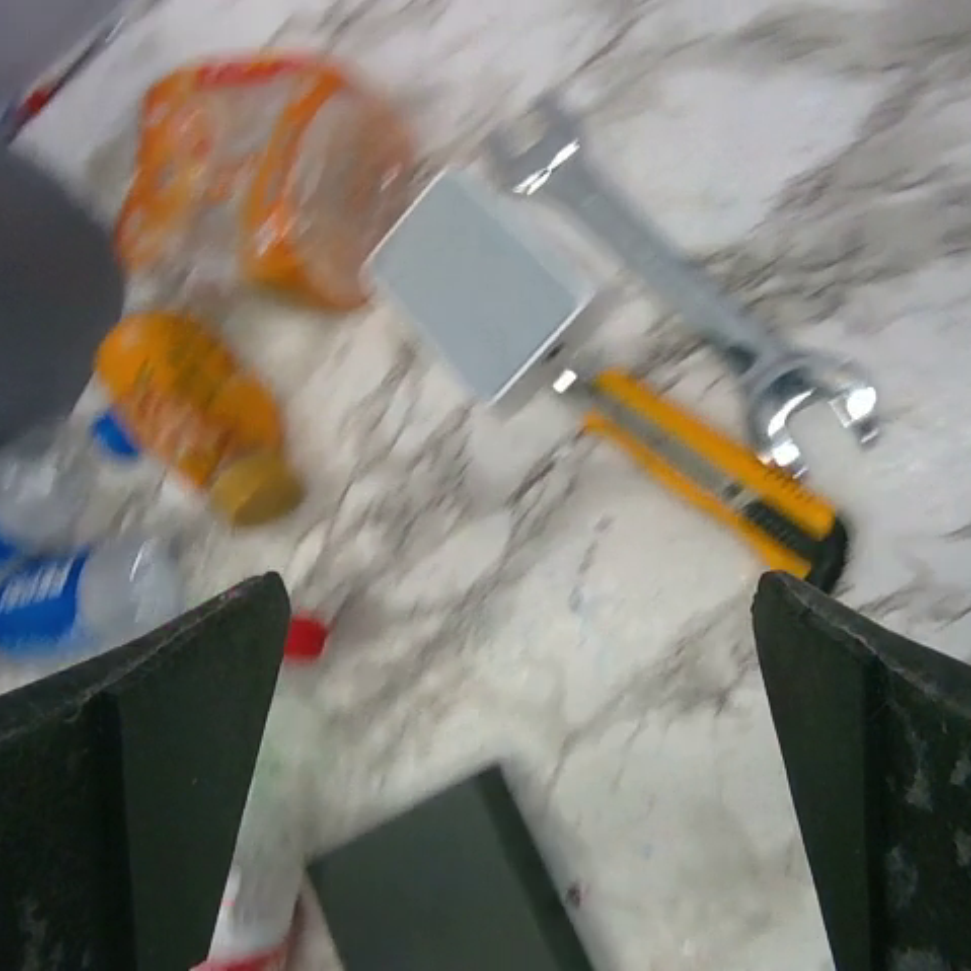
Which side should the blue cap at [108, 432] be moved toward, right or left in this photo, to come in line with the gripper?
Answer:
Right
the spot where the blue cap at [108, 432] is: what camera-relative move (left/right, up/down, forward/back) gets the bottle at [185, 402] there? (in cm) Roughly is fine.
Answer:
Left: 6 cm, then down: 1 cm, then forward: 4 cm
